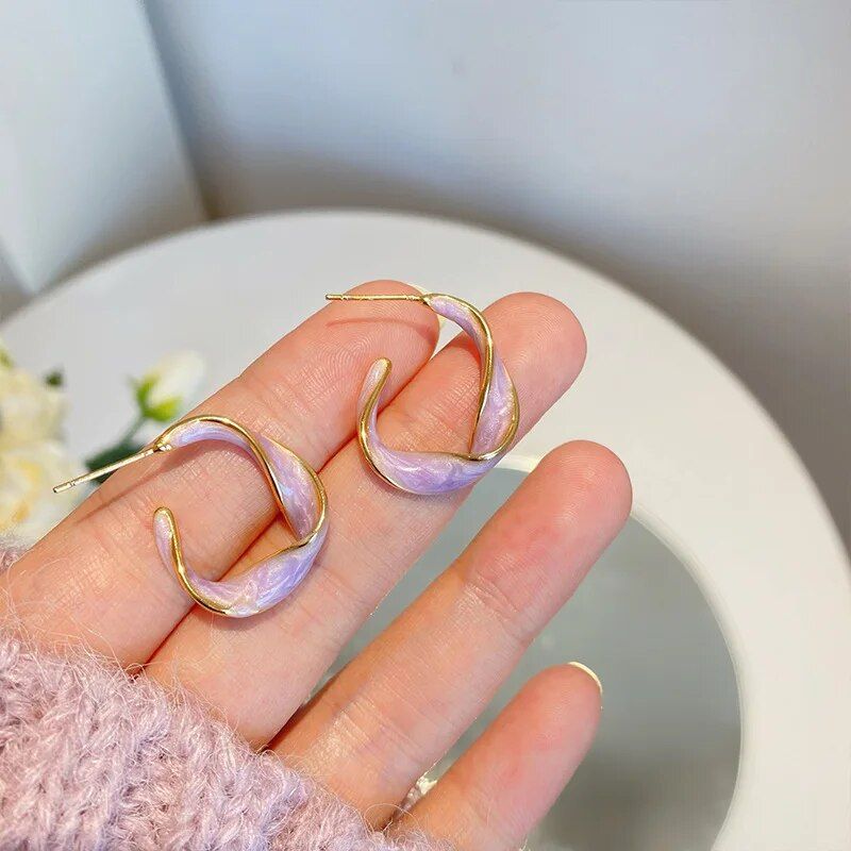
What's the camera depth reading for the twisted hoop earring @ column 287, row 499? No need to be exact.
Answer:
About 0.17 metres
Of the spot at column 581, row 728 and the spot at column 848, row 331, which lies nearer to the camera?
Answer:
The spot at column 581, row 728
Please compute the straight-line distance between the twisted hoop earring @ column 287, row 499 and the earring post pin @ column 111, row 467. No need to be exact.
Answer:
About 0.02 metres
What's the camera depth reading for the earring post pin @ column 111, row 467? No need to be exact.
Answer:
About 0.17 metres
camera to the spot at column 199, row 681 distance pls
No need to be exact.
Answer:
About 0.17 metres
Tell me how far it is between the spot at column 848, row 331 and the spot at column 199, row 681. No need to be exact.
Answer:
About 0.12 metres
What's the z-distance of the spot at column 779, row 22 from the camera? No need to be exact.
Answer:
About 0.19 metres
